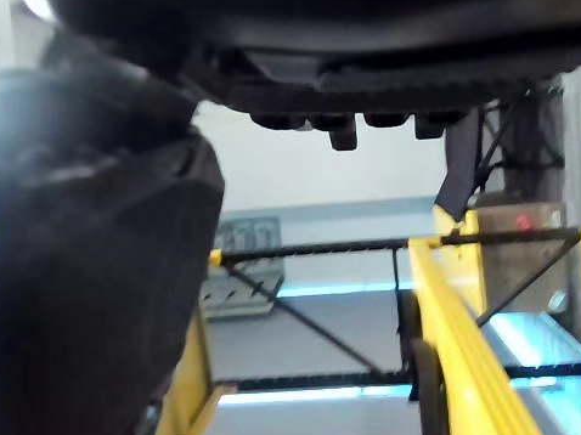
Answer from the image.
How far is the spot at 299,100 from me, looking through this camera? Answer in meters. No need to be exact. 0.07 m
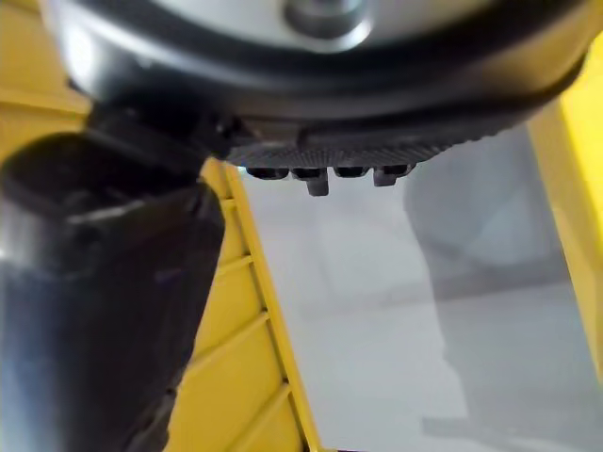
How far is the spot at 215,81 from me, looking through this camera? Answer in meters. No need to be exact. 0.04 m
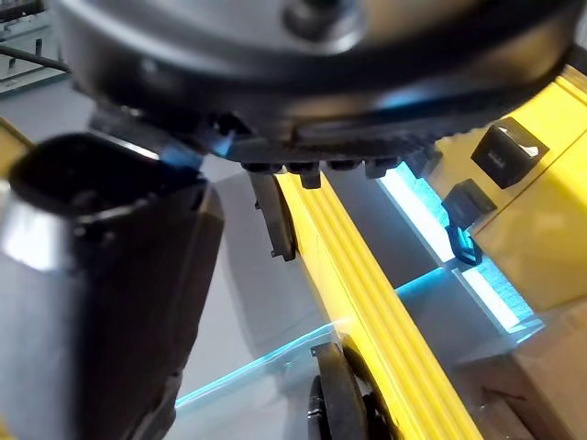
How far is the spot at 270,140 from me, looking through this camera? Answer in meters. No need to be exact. 0.06 m
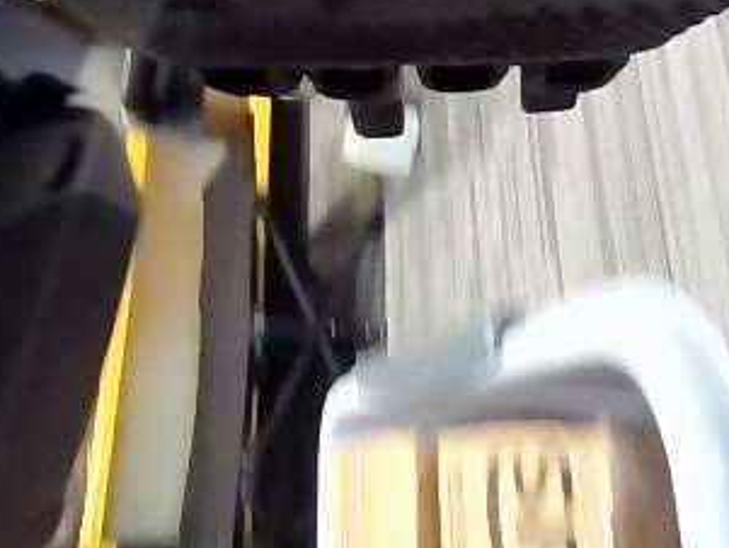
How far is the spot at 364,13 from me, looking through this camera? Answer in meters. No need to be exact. 0.07 m
